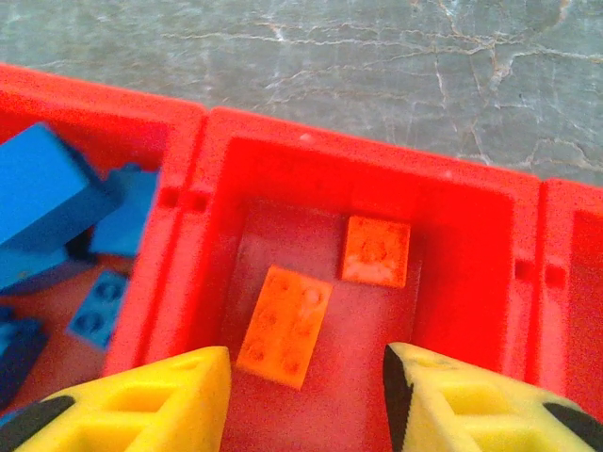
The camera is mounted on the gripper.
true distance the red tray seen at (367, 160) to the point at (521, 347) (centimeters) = 7.9
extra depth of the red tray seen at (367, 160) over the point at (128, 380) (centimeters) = 5.5
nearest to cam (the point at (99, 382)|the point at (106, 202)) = point at (99, 382)
